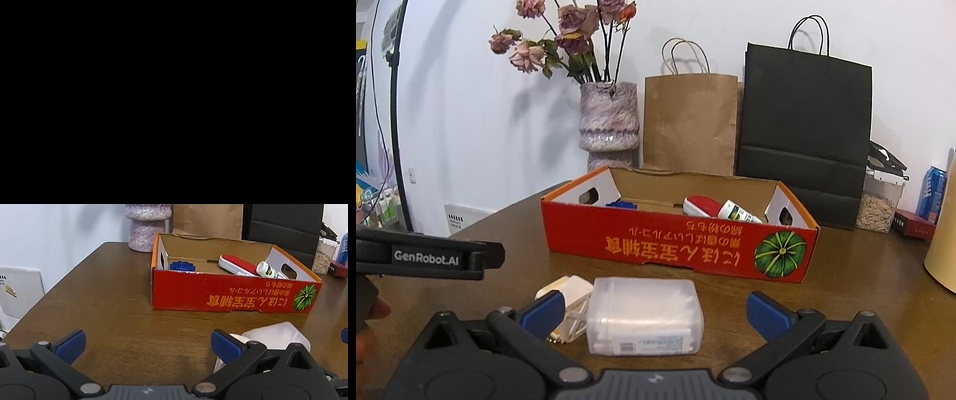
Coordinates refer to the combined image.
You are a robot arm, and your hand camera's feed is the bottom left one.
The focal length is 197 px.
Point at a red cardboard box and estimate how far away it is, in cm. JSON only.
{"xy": [234, 295], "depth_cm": 28.5}
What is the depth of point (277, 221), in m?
0.437
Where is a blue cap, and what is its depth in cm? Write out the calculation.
Location: (182, 265)
Endpoints: (169, 264), (195, 267)
Size in pixels = √((195 - 169)² + (267 - 264)²) = 26 px
Actual size ≈ 5.6 cm
Distance = focal length · actual size / size in pixels = 197 · 5.6 / 26 = 42.4 cm
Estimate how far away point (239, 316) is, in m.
0.294
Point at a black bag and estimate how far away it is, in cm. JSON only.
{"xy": [287, 206], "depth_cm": 41.4}
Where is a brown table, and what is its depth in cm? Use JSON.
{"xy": [107, 291], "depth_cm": 35.8}
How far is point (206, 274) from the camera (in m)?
0.270
